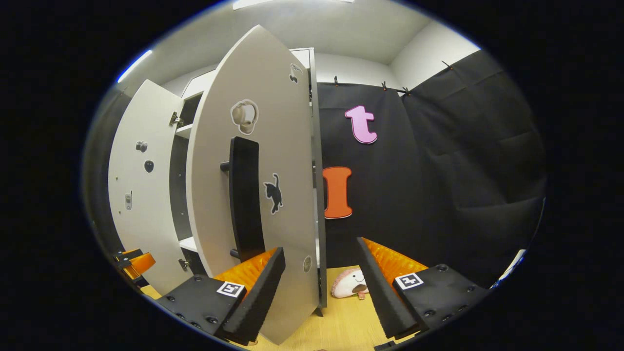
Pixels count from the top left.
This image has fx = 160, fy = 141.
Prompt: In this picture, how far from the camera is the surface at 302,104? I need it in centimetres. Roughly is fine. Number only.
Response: 33

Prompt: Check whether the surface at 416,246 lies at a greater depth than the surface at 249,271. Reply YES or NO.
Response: YES

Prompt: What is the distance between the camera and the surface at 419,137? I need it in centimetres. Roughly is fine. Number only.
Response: 83

